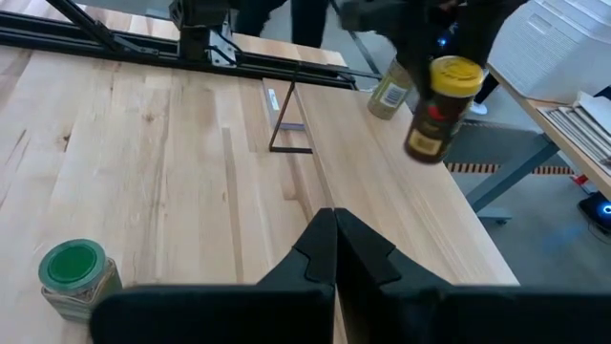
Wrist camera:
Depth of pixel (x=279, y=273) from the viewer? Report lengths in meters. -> Roughly 0.06 meters.
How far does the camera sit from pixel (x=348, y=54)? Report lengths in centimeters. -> Estimated at 275 centimeters.
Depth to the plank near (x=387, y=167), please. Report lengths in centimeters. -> That's 40 centimeters.
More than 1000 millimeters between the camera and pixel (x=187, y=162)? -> Nope
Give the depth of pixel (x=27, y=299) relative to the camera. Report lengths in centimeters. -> 32 centimeters or so.
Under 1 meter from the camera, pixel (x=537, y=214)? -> Nope
